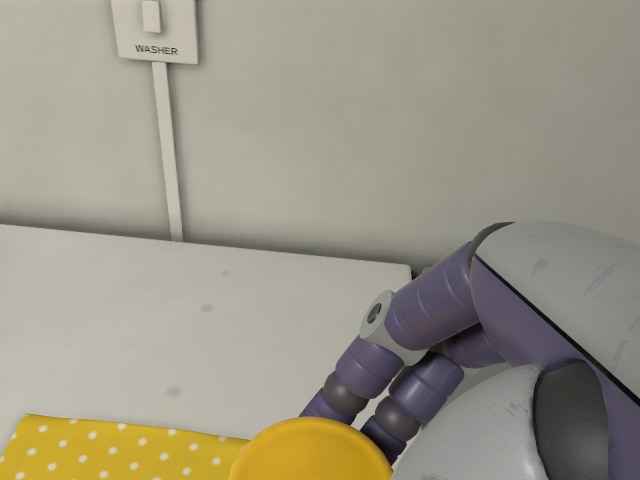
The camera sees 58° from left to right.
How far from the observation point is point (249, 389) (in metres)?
0.547

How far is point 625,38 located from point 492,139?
155mm

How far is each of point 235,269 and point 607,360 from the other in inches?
24.97

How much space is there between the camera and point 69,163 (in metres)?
0.697

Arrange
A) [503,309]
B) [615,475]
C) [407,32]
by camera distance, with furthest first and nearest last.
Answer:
[407,32] > [503,309] > [615,475]

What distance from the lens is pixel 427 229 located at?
707 mm

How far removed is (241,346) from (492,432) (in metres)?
0.530

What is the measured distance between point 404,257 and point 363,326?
1.845 feet

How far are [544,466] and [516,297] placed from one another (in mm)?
33

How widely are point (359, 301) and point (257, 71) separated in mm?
277

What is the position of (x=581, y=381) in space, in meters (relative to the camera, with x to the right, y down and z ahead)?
(0.035, 0.019, 0.077)

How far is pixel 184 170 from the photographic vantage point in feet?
2.259

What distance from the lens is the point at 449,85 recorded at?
60.2 centimetres

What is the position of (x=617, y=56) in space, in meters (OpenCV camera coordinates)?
(0.294, -0.182, 0.570)

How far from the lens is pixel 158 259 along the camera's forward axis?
69.9 centimetres

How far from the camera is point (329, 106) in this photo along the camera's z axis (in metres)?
0.626

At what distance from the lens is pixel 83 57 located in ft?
2.030

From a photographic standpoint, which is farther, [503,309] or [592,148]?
[592,148]

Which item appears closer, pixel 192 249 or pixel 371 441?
pixel 371 441

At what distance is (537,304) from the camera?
0.309 feet

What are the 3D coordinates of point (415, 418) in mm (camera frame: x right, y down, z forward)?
(31, 58, 186)

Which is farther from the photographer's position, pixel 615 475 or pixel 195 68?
pixel 195 68

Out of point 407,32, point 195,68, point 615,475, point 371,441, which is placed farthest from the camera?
point 195,68
